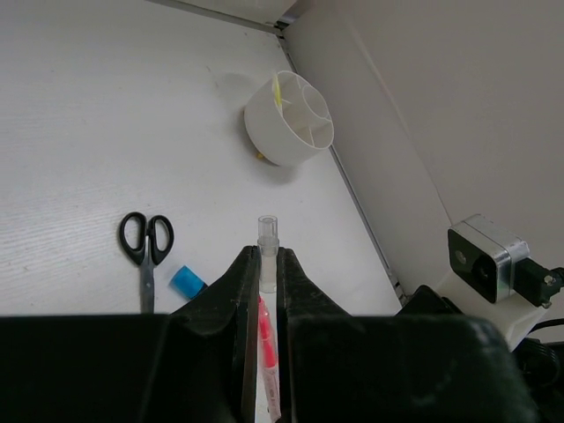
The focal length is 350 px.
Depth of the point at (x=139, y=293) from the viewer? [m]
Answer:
It's 0.381 meters away.
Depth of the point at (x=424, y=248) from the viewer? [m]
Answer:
It's 0.784 meters away.
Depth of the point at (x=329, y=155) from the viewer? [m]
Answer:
It's 0.775 meters away.
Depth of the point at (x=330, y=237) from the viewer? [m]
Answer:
It's 0.669 meters away.
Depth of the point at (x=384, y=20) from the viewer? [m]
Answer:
It's 0.723 meters away.
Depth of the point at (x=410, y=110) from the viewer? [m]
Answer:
It's 0.734 meters away.
